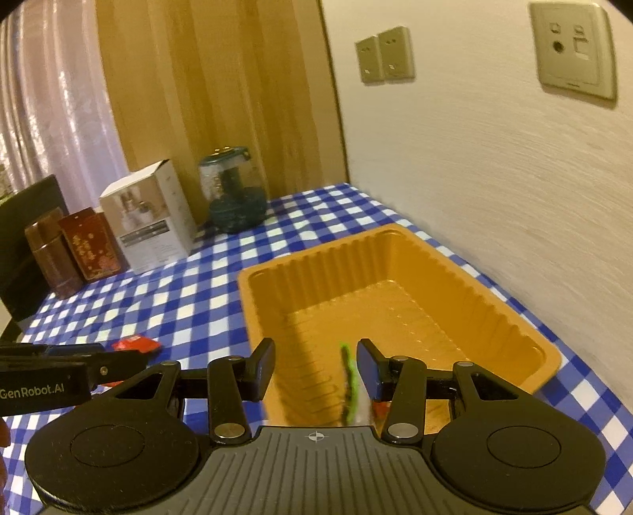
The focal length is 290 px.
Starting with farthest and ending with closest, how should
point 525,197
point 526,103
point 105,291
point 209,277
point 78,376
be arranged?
point 105,291, point 209,277, point 525,197, point 526,103, point 78,376

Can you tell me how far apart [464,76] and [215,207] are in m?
0.484

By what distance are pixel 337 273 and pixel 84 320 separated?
0.479 metres

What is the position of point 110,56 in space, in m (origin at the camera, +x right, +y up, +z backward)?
(-0.445, 0.473, -0.400)

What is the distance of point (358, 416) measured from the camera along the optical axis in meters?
0.211

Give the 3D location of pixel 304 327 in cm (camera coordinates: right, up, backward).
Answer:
(-1.1, -6.3, -34.4)

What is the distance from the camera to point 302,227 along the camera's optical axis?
55.6cm

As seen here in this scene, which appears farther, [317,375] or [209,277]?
[209,277]

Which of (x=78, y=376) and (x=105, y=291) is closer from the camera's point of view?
(x=78, y=376)

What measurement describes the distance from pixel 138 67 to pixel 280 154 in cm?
40.4

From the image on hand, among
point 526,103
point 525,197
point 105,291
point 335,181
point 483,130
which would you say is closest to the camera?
point 526,103

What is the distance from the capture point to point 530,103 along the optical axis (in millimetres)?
194

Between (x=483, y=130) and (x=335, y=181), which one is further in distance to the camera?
(x=335, y=181)

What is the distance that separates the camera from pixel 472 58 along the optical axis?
0.234m

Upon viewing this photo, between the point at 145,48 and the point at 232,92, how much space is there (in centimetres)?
23.8

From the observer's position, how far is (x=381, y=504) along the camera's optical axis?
0.037 metres

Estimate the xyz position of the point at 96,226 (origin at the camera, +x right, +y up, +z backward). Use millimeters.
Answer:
(-452, 97, -492)

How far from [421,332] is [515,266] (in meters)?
0.146

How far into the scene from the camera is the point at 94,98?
3.276 ft

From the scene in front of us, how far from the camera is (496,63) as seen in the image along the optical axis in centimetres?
20.7

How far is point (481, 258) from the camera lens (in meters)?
0.357

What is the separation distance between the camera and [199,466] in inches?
1.79

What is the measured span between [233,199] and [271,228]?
9.7cm
